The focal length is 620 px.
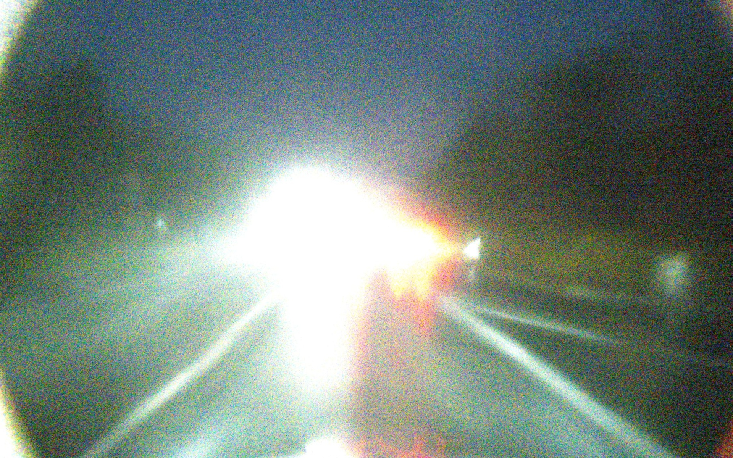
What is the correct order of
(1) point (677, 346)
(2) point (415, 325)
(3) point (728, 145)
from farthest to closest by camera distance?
(3) point (728, 145) > (2) point (415, 325) > (1) point (677, 346)

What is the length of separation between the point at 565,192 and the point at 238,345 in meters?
29.1

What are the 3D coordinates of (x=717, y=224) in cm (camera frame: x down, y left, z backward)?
(-4, -1187, -2121)

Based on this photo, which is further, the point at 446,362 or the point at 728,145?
the point at 728,145

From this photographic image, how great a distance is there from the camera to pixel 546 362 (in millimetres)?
6877

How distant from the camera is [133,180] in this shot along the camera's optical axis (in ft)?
106

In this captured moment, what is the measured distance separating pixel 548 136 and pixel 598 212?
9.03 meters

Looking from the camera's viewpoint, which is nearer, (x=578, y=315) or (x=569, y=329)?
(x=569, y=329)

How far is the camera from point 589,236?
2800 centimetres

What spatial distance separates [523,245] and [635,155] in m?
13.7

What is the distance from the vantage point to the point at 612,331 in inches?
359

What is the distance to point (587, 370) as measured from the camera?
615 cm

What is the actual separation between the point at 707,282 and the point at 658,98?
6.66 metres

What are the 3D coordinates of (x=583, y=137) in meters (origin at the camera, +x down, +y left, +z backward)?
(-4.79, -12.04, -35.17)

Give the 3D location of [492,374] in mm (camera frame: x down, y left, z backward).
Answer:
(1432, -1213, -6215)

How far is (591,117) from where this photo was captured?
35.4 metres

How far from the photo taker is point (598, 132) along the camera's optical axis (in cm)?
3382

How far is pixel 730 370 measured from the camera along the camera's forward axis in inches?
278

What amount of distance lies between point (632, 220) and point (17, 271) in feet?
73.5

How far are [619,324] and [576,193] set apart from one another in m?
25.4

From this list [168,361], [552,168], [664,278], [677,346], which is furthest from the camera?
[552,168]

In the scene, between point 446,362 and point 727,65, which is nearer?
point 446,362

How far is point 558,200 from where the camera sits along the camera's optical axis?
3476 centimetres
